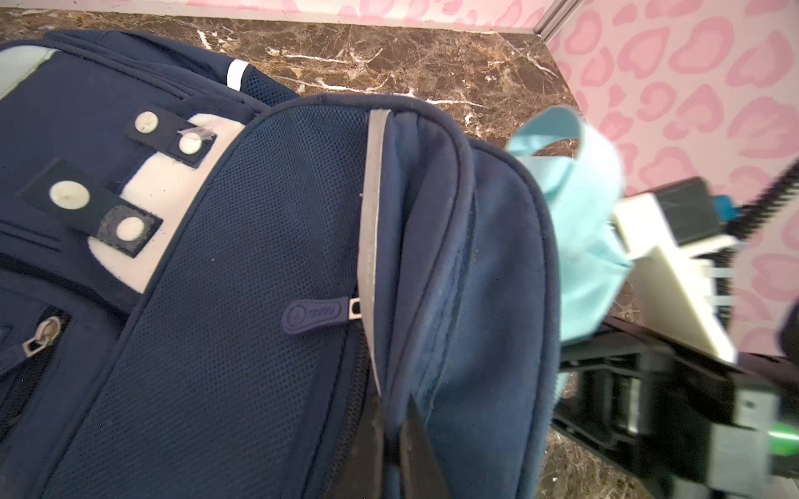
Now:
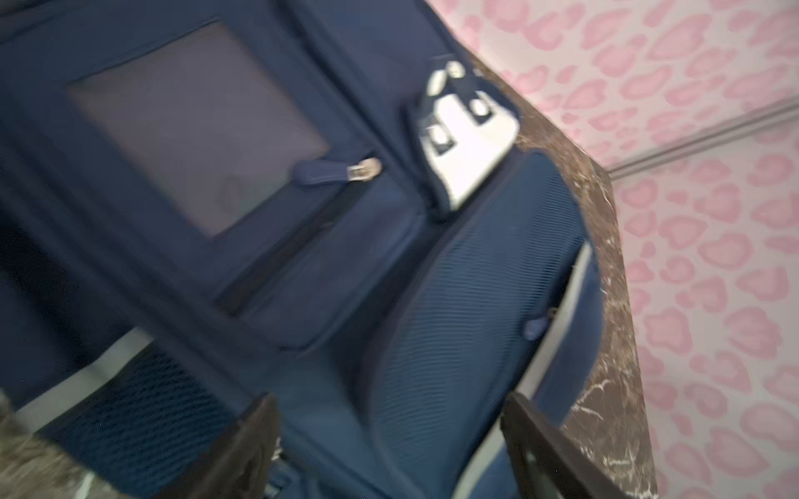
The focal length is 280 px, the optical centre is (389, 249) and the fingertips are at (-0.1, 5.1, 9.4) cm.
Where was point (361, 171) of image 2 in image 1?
[38, 341]
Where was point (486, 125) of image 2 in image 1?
[205, 158]
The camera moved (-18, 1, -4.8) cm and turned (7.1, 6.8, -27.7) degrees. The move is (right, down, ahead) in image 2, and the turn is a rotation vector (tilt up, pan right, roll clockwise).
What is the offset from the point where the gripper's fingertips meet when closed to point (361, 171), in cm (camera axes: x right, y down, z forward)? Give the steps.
Match in image 1: (38, 341)
Lens distortion: small
Without the rotation = (38, 341) rotated by (-7.1, -6.8, 27.7) degrees = (-80, 178)
Parallax in x = -80 − 361 = -441 px
Pixels from centre = -80 − 389 = -469 px
Depth = (focal length × move right − pixels from centre × move ahead) / parallax = (280 × (-18) − (-469) × (-4.8)) / (-441) = (-5040 − 2251.2) / (-441) = -7291.2 / (-441) = 16.5 cm
Right of the camera ≈ -1.7 cm
Down from the camera ≈ -4.3 cm
Offset = (right, down, depth) − fingertips = (-1.7, -4.3, 16.5) − (-0.1, 5.1, 9.4) = (-1.6, -9.4, 7.1) cm
Is that point where the fingertips would close? no
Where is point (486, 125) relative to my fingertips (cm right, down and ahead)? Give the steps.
Match in image 1: (205, 158)
Lens distortion: small
Without the rotation = (205, 158) rotated by (-7.1, -6.8, 27.7) degrees = (225, 105)
Parallax in x = 225 − 486 = -261 px
Pixels from centre = 225 − 389 = -164 px
Depth = (focal length × move right − pixels from centre × move ahead) / parallax = (280 × (-18) − (-164) × (-4.8)) / (-261) = (-5040 − 787.2) / (-261) = -5827.2 / (-261) = 22.3 cm
Right of the camera ≈ 7.7 cm
Down from the camera ≈ -9.3 cm
Offset = (right, down, depth) − fingertips = (7.7, -9.3, 22.3) − (-0.1, 5.1, 9.4) = (7.8, -14.4, 12.9) cm
Is that point where the fingertips would close? no
